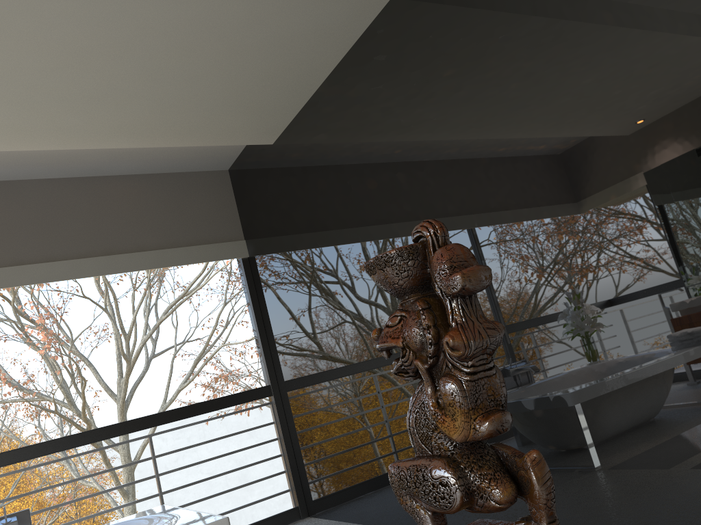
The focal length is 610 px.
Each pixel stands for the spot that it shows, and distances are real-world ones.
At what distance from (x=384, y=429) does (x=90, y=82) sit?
102 inches

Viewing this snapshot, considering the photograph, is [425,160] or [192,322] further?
[192,322]

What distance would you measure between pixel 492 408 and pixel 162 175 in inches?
194

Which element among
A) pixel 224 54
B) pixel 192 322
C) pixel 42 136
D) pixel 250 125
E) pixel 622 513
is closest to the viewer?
pixel 622 513

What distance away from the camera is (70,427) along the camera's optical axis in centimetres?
1723

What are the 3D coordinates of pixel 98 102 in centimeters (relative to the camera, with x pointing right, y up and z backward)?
(-142, 86, -341)

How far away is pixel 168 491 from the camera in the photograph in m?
7.42

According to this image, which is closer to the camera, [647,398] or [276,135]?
[647,398]

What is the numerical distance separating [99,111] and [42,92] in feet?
1.20

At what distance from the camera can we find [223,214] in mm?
5245

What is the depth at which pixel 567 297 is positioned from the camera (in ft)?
8.02

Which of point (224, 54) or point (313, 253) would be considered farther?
point (313, 253)

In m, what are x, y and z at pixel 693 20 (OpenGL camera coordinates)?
(1.08, 0.74, -1.91)

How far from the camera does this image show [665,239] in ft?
6.80

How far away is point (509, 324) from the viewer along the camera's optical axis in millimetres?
2731

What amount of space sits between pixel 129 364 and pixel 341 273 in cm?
1336

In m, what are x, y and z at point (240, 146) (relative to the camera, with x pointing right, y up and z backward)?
(-0.90, 0.90, -4.99)

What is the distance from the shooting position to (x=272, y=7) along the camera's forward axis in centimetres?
299

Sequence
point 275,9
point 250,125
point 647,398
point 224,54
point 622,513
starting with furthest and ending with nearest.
point 250,125 → point 224,54 → point 275,9 → point 622,513 → point 647,398

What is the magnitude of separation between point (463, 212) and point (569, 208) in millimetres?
603

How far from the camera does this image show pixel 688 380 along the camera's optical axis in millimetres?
2061

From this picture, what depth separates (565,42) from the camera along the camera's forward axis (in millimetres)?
2309

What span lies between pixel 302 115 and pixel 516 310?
2.16 m
